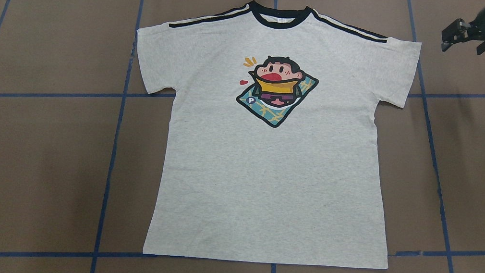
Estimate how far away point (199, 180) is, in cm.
81.6
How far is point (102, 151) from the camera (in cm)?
83.6
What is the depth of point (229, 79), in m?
0.908
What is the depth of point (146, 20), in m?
0.977
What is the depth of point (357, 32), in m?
0.973
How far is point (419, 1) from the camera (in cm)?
102.1
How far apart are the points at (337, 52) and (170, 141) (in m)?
0.511
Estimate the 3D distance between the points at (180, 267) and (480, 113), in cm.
84.0
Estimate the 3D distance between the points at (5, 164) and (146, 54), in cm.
43.5
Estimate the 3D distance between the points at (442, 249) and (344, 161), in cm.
29.4
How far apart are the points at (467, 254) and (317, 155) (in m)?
0.409
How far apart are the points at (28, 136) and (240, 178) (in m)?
0.552
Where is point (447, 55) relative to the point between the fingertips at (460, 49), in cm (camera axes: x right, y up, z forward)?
2.6, 1.6, 11.9
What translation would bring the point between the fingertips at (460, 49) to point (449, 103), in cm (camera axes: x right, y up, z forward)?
0.6, -12.6, 6.7
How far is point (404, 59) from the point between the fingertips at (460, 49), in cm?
15.0
